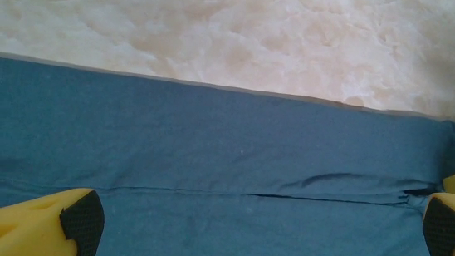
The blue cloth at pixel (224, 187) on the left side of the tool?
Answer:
yes
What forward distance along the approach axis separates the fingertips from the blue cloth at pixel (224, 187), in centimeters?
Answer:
15 cm
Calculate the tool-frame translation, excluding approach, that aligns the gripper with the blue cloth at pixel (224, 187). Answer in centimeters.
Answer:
left by 3 cm and down by 14 cm
